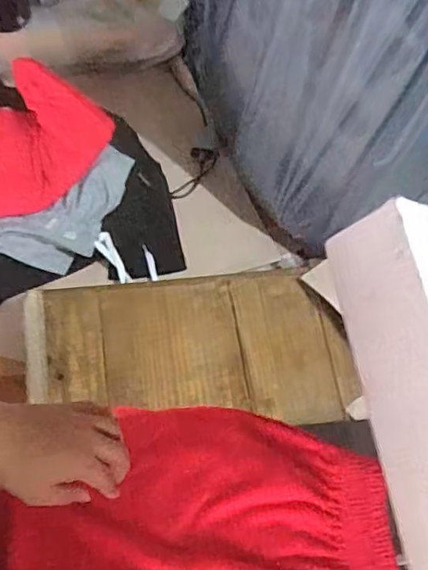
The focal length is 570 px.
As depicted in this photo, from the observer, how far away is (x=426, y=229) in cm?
27.1

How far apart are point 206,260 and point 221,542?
538 mm

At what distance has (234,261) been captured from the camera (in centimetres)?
97.9

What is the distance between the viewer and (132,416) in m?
0.587

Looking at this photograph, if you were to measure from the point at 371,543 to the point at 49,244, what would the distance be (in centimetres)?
62.2

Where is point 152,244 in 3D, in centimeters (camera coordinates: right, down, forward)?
(-10.1, -6.2, 93.6)

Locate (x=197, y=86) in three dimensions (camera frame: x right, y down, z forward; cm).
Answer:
(-3.5, -35.2, 108.7)

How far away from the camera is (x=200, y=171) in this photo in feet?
3.382

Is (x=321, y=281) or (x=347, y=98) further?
(x=321, y=281)

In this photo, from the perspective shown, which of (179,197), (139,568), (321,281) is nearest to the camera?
(139,568)

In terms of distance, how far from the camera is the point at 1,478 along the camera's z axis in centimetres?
44.7

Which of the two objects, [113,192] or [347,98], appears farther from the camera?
[113,192]

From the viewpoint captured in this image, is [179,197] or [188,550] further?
[179,197]

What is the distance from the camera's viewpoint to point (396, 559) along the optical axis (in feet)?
1.789

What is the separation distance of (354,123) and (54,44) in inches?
22.26

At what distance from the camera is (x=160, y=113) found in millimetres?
1059

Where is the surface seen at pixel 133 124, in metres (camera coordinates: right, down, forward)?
(-0.147, -0.280, 1.051)

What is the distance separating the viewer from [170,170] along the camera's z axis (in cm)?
103.1

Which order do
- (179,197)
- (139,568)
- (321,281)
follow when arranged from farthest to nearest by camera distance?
(179,197)
(321,281)
(139,568)

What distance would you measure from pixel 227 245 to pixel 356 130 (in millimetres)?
294

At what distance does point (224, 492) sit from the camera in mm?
551

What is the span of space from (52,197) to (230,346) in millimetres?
375

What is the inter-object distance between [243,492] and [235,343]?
0.910 ft
